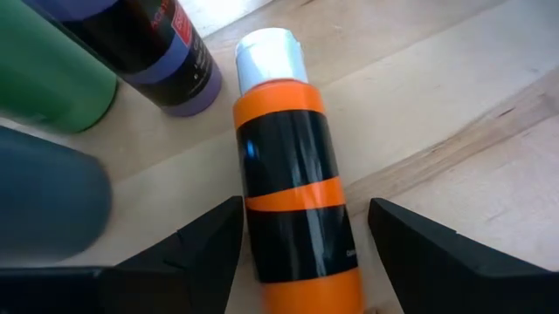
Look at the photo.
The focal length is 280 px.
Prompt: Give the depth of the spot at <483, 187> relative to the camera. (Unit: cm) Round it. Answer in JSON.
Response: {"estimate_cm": 11}

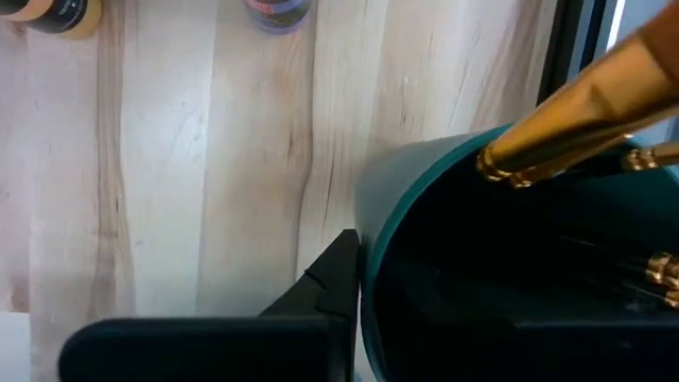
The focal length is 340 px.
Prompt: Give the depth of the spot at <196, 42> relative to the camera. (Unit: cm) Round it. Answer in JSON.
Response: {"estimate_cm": 18}

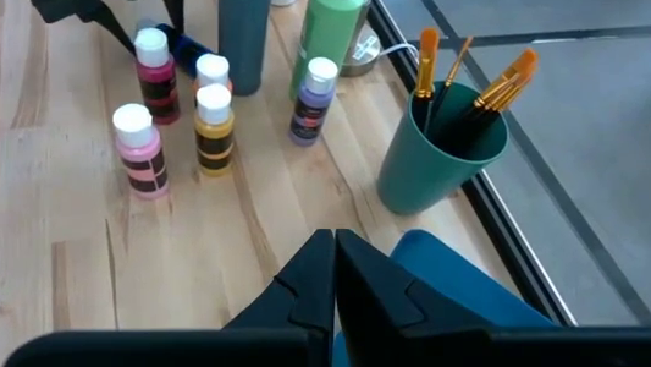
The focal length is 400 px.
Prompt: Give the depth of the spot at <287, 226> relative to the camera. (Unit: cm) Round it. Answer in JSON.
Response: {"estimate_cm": 38}

